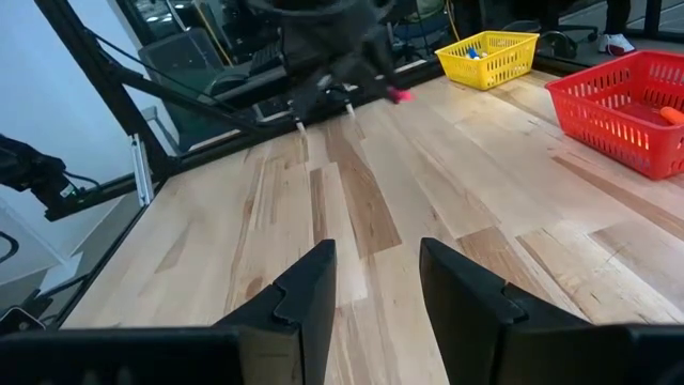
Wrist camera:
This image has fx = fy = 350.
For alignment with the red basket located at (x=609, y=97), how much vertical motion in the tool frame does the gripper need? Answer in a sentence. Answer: In the wrist view, the vertical jog that puts the tool tip in line with the red basket is 19 millimeters up.
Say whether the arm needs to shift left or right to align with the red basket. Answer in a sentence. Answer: Relative to the end effector, the red basket falls on the right.
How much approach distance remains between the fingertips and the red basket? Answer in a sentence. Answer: The approach depth from the fingertips to the red basket is about 304 millimeters.
